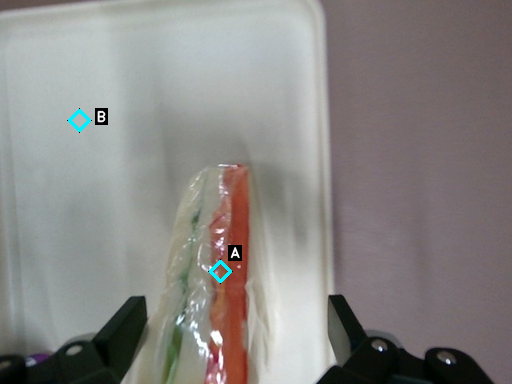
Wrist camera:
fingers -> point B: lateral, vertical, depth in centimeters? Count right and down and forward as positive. -13.0, -9.8, 9.5
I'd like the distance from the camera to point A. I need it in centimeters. 14.4
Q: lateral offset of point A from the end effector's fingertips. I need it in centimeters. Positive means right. -0.8
